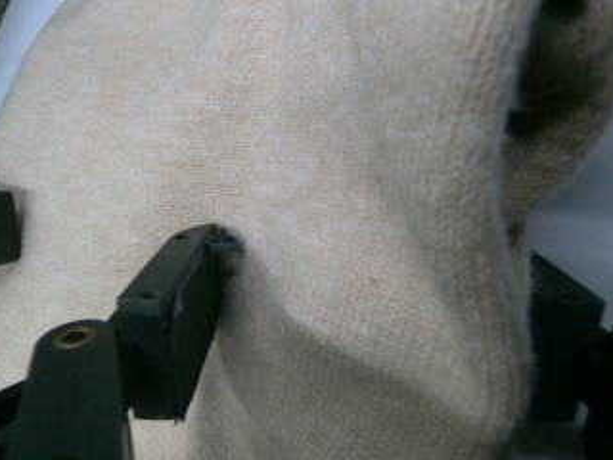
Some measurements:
Question: the depth at pixel [602, 296]? Reply in plain English.
Answer: It's 3.6 inches away.

Question: please estimate depth for pixel [552, 211]
Reply in plain English.
Answer: 3.9 inches or so.

Question: Looking at this photo, would you say pixel [43, 238] is nearer to the camera than pixel [255, 58]?
Answer: No.

Question: the camera and pixel [209, 271] more than 1.3 inches apart?
Answer: Yes.

